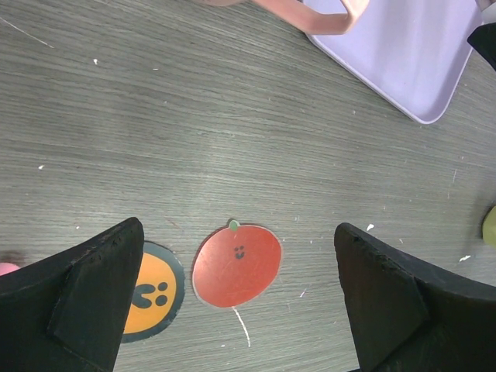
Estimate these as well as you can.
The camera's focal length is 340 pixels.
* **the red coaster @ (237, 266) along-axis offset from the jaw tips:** 5.4 cm
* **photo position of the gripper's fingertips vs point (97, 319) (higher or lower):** higher
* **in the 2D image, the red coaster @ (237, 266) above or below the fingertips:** below
